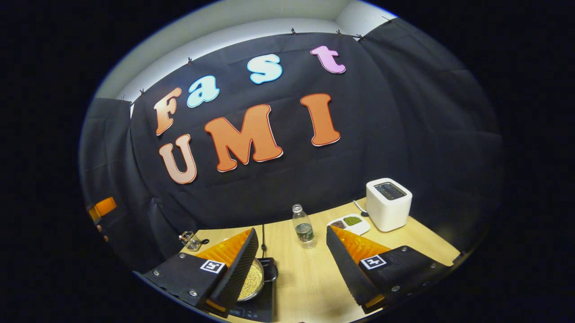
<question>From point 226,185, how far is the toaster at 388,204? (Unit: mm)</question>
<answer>Roughly 716 mm in a straight line.</answer>
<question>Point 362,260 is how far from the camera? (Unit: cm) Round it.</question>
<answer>It's roughly 7 cm from the lens.</answer>
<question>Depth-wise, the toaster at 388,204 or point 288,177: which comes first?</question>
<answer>That's the toaster at 388,204.</answer>
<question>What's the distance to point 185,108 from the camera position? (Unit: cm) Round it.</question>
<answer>Estimated at 59 cm.</answer>
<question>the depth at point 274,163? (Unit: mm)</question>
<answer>It's roughly 690 mm from the lens.</answer>
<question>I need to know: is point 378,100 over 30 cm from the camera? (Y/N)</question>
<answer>Y</answer>
